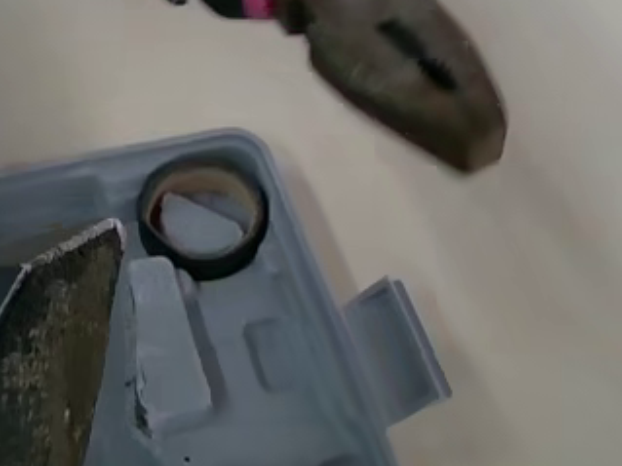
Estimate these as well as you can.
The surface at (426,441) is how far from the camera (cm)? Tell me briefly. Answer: The surface at (426,441) lies at roughly 22.4cm from the camera.
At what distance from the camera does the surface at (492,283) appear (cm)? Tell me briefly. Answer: The camera sees the surface at (492,283) at a depth of 26.1cm.
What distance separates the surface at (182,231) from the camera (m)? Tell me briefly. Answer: The distance from the camera to the surface at (182,231) is 0.253m.
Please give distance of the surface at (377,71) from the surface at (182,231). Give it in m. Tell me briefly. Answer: The direct distance between the surface at (377,71) and the surface at (182,231) works out to 0.134m.
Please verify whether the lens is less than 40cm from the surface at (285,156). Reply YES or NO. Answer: YES
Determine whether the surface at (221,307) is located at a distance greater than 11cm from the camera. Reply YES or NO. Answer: YES
